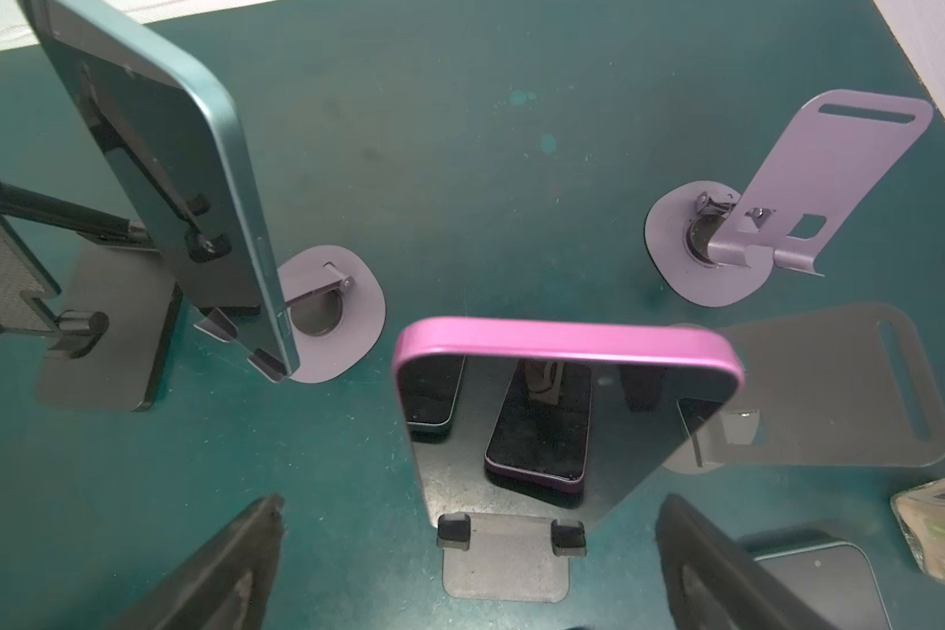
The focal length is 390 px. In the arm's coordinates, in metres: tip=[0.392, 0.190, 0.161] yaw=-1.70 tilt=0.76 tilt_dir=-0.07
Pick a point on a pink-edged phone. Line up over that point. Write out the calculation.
Pink-edged phone: at (555, 388)
Spot straight below the gripper: (470, 492)
Error right in the image ≈ 0.020 m
Error up in the image ≈ 0.028 m
Image right, in the arm's axes = (cos(yaw), sin(yaw)) = (cos(-1.70), sin(-1.70)) = (-0.129, -0.992)
Image up, in the arm's axes = (-sin(yaw), cos(yaw)) = (0.992, -0.129)
Move = error right × image right + error up × image up = 0.020 × (-0.129, -0.992) + 0.028 × (0.992, -0.129) = (0.025, -0.023) m
Goal = tip + move = (0.392, 0.190) + (0.025, -0.023) = (0.417, 0.167) m
Length of the move = √(0.025² + (-0.023)²) = 0.034 m
Already lined up (within 0.02 m)? 0.034 ≥ 0.02, so no
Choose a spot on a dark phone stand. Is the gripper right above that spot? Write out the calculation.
Dark phone stand: at (81, 380)
Spot straight below the gripper: (470, 492)
Error right in the image ≈ -0.248 m
Error up in the image ≈ 0.044 m
Image right, in the arm's axes = (cos(yaw), sin(yaw)) = (cos(-1.70), sin(-1.70)) = (-0.129, -0.992)
Image up, in the arm's axes = (-sin(yaw), cos(yaw)) = (0.992, -0.129)
Move = error right × image right + error up × image up = -0.248 × (-0.129, -0.992) + 0.044 × (0.992, -0.129) = (0.076, 0.240) m
Goal = tip + move = (0.392, 0.190) + (0.076, 0.240) = (0.468, 0.430) m
Length of the move = √(0.076² + 0.240²) = 0.252 m
Lined up (within 0.02 m)? 0.252 ≥ 0.02, so no
